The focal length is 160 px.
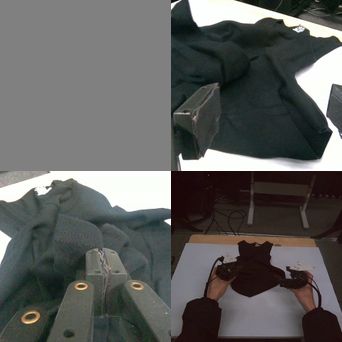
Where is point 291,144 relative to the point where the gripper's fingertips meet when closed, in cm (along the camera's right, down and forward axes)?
(3.0, 6.0, 6.2)

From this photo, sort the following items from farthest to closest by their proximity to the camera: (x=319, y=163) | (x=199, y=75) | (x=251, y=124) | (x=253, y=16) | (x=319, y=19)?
(x=319, y=19) > (x=253, y=16) > (x=199, y=75) > (x=251, y=124) > (x=319, y=163)

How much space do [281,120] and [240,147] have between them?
61 millimetres

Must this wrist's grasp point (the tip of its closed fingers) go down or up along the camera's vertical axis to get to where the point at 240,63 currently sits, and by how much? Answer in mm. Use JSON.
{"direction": "up", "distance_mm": 41}

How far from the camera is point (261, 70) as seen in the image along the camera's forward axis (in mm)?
265

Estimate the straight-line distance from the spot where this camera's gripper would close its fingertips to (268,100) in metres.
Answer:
0.109

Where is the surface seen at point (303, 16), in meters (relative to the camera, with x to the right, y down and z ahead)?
(0.540, -0.783, 1.748)

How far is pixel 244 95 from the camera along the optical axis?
0.232 m

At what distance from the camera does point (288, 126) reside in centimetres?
19.2

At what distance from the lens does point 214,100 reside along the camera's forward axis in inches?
3.40

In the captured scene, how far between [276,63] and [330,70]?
10.6 cm

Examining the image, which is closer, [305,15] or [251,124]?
[251,124]

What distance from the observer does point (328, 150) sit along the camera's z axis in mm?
178

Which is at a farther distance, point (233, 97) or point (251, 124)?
point (233, 97)

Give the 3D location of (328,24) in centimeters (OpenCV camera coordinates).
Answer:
(76.0, -64.1, 160.8)

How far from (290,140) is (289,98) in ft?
0.181

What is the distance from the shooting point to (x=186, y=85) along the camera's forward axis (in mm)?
249

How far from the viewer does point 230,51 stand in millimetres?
228

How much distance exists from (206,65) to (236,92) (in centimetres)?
5.9

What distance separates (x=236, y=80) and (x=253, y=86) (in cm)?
3.0

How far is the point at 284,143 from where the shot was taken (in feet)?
0.582

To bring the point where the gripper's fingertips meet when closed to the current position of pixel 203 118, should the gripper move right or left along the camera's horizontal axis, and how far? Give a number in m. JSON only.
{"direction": "left", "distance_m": 0.035}

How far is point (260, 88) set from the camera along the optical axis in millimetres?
238

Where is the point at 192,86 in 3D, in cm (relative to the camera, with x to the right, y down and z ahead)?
(-10.1, 0.2, 24.6)

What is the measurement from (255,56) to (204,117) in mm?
229

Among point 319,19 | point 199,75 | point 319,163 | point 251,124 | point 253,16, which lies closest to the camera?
point 319,163

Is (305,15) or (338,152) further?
(305,15)
